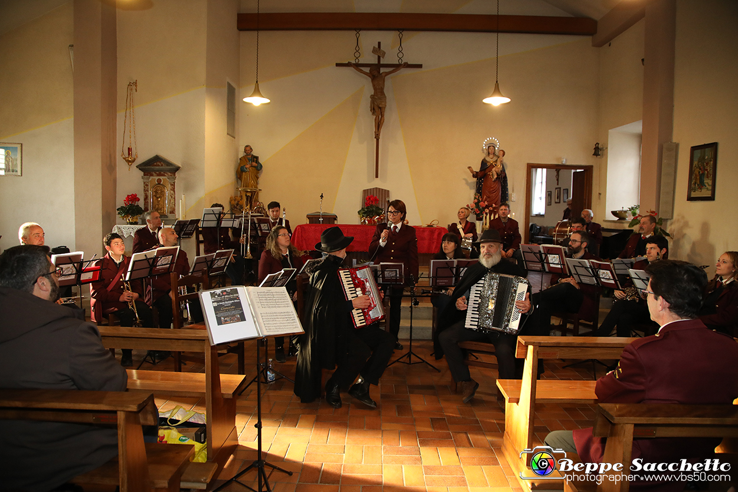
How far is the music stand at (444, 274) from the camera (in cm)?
477.7
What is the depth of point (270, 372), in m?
4.422
